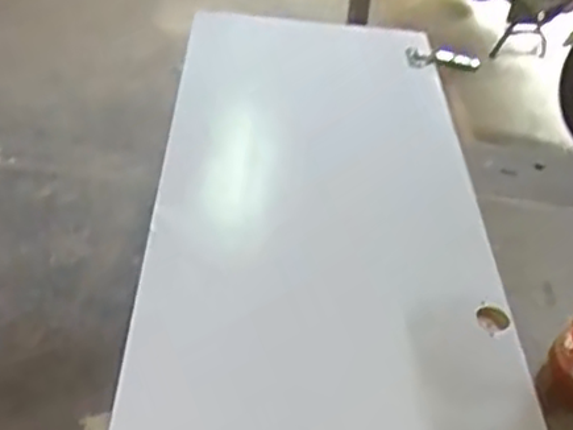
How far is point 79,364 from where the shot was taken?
1749 millimetres

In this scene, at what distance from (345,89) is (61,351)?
0.908 m

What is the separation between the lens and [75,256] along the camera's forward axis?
6.656 ft

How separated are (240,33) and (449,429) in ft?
2.293

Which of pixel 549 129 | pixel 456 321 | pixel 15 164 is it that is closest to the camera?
pixel 456 321

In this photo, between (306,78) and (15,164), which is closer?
(306,78)

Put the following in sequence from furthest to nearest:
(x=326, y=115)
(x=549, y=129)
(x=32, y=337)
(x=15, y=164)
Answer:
(x=549, y=129) > (x=15, y=164) > (x=32, y=337) > (x=326, y=115)

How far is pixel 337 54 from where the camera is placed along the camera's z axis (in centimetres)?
128.3

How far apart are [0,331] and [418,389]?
1.272 m

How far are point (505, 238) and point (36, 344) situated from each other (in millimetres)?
1157

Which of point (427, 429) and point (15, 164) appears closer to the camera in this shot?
point (427, 429)

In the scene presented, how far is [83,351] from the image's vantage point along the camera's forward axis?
1766mm

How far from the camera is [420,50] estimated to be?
1316 mm

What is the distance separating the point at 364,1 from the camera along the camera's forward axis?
4.939 feet

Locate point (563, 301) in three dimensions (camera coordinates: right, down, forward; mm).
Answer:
(309, 96, 923)

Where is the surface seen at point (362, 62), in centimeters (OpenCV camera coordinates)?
(11.9, -23.8, 127.8)

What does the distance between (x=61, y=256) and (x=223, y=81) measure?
3.215ft

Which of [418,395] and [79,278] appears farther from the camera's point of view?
[79,278]

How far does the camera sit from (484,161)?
1130 mm

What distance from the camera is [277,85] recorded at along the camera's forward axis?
123.3cm

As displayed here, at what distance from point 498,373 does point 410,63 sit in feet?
2.040

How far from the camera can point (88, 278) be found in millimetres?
2027

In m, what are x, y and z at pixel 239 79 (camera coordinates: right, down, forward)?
(-0.070, -0.199, 1.199)
